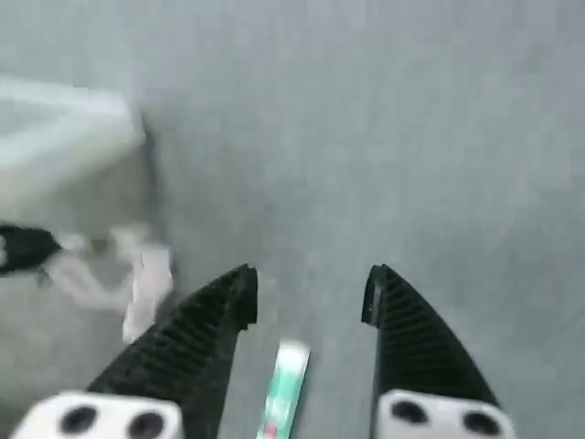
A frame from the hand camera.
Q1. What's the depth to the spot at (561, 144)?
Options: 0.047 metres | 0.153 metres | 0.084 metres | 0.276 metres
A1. 0.276 metres

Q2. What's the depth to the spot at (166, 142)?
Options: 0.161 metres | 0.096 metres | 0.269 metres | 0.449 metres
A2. 0.269 metres

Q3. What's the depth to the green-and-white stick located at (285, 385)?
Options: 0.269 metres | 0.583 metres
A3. 0.269 metres

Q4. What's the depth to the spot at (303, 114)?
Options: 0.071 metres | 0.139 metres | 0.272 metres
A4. 0.272 metres

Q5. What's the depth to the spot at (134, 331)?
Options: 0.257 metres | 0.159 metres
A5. 0.257 metres

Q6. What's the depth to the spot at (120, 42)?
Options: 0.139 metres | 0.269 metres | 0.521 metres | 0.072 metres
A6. 0.269 metres

